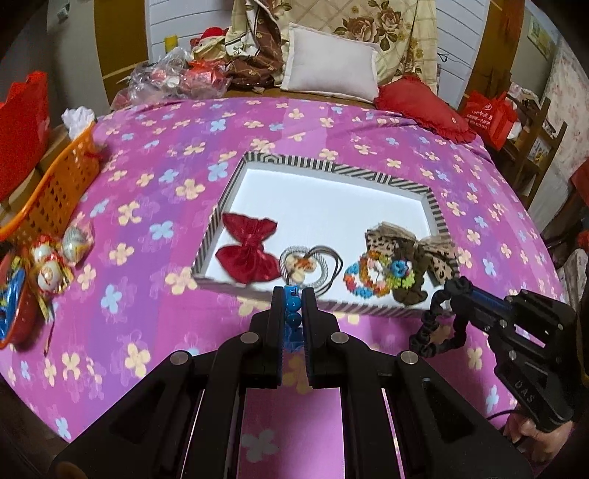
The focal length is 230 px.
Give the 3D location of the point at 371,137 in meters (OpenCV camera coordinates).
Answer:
(0.200, -0.257, 0.496)

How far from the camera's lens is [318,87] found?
73.4 cm

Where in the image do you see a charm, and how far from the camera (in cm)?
(306, 264), 26.3 cm

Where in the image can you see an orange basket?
(55, 192)

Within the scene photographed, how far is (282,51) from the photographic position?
70.7 cm

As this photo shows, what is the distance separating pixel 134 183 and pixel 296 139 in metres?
0.33

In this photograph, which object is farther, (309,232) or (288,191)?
(288,191)

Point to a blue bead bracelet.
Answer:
[293,308]

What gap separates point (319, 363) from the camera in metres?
0.07

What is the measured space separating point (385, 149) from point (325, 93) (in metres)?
0.46

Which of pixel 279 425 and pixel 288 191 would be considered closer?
pixel 279 425

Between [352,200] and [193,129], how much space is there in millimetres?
404

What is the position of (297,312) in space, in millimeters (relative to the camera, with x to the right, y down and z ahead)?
(3, 37, 115)

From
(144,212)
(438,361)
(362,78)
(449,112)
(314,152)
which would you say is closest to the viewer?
(438,361)

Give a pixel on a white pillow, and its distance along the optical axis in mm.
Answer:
(331,72), 708 mm

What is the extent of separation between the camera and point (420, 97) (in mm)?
649

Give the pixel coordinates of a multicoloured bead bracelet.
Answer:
(376, 275)

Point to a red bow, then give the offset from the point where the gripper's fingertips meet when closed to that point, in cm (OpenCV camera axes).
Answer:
[249, 254], offset (-4.7, -2.0, 12.1)

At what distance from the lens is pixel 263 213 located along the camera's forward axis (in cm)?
31.7

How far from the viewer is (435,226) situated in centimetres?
31.6

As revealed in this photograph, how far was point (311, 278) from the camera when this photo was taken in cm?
26.5

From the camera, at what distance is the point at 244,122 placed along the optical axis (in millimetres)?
486

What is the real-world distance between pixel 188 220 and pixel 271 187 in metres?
0.14
